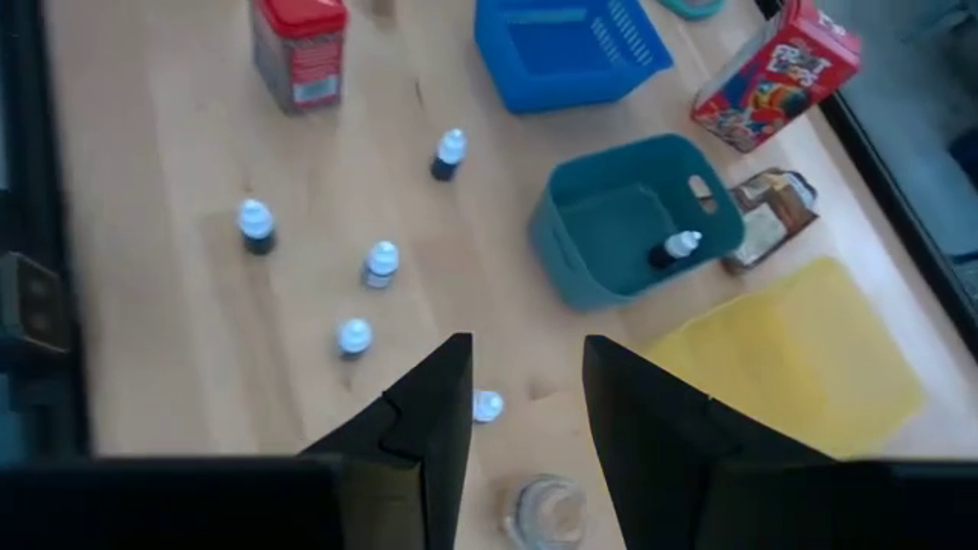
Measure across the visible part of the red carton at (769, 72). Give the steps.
Real size ~ 7.8 cm
Opposite edges: (743, 48), (808, 108)
Size in pixels = sqrt((808 - 743)**2 + (108 - 48)**2) = 88 px
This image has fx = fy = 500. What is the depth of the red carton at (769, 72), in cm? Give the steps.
Distance from the camera = focal length * real size / size in pixels = 500 * 7.8 / 88 = 44.3 cm
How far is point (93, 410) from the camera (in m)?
0.257
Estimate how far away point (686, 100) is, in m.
0.504
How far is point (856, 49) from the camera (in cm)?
40.2
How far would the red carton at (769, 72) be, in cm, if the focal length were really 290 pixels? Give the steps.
Distance from the camera = focal length * real size / size in pixels = 290 * 7.8 / 88 = 25.7 cm
